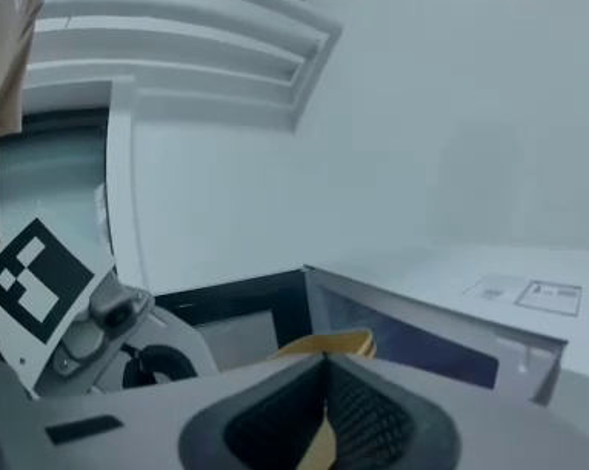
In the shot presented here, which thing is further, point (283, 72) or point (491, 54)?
point (283, 72)

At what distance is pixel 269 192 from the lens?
1336 mm

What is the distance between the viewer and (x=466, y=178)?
2.048ft

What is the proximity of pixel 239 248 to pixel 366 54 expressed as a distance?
3.779ft

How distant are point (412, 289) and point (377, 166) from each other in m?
0.831

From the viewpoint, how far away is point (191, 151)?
1.114 metres

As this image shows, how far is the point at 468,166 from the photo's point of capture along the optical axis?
2.007 feet

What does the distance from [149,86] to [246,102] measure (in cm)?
52.4

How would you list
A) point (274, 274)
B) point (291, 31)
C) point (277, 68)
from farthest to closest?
point (277, 68) → point (291, 31) → point (274, 274)

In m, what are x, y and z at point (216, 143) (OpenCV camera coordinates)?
(-0.421, -0.478, 1.172)

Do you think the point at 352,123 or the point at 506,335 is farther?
the point at 352,123

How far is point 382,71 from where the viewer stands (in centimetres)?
81.4

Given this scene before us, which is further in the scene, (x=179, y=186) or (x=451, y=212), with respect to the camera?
(x=179, y=186)

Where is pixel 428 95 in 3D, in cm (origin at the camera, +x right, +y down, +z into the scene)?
(46.8, -51.1, 67.7)

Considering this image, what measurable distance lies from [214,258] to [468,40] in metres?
1.432

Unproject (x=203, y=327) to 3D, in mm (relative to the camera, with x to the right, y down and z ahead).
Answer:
(-143, 143, 343)

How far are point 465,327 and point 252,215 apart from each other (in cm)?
121.9

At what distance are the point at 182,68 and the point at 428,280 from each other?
144.9 centimetres

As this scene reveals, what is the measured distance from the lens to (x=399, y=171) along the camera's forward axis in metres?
0.838

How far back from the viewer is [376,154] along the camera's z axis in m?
0.920

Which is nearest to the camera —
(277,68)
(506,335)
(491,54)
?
(506,335)

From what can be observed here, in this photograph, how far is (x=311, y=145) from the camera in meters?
1.270

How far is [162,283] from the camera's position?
1.064 m
